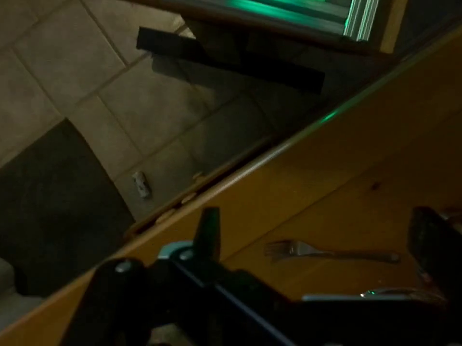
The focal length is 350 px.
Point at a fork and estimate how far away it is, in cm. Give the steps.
Pixel: (306, 249)
Opposite edges: (264, 249), (394, 252)
Apparent size = sqrt((394 - 264)^2 + (252 - 249)^2) = 130 px
Physical size ≈ 16.9 cm
Distance = focal length * physical size / apparent size = 350 * 16.9 / 130 = 45.5 cm
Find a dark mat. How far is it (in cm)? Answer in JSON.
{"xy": [44, 206], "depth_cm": 144.1}
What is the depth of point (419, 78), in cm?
42.7
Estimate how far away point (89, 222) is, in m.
1.414
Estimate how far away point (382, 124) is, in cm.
43.7
